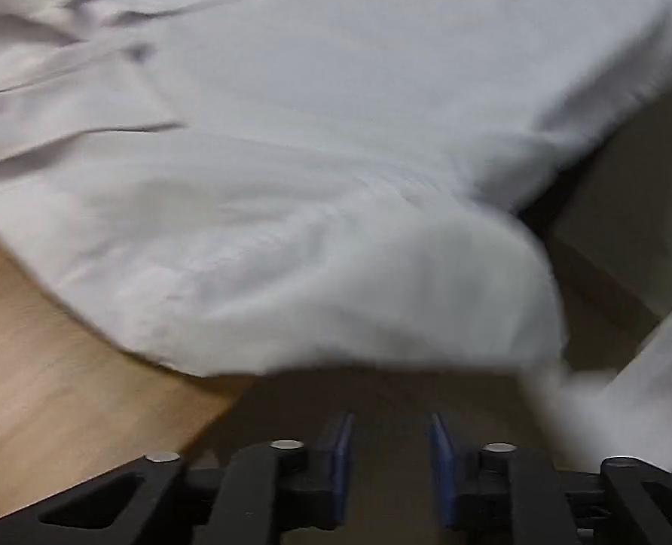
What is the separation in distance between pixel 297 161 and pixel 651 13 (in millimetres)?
357

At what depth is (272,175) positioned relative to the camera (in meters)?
0.215

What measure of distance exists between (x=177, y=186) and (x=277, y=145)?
4.5cm

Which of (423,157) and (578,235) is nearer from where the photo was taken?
(423,157)

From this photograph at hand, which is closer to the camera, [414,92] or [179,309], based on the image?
[179,309]

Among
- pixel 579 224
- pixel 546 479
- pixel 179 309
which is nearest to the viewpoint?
pixel 546 479

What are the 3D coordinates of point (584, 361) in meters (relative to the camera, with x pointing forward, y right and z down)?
(0.921, 0.437, 0.159)

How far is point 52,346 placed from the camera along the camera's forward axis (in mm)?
180

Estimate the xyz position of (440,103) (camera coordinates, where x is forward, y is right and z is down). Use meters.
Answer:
(0.255, 0.048, -0.080)

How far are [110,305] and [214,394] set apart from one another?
0.148 ft

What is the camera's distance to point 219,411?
177 mm

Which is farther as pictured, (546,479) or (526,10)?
(526,10)

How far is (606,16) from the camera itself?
354 millimetres

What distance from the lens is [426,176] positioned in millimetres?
227

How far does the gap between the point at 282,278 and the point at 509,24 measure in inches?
9.34

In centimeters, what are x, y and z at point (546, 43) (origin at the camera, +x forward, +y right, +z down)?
(31.4, 12.8, -14.4)

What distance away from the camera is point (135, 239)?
0.628 ft

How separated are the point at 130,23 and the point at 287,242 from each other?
0.181 m

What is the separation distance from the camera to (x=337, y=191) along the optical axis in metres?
0.212

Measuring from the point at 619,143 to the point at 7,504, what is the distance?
89.5 cm

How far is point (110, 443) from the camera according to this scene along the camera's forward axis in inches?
6.42

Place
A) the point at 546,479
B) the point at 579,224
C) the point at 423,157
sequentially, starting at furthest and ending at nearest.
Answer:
1. the point at 579,224
2. the point at 423,157
3. the point at 546,479

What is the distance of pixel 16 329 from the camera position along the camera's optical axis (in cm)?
18.1
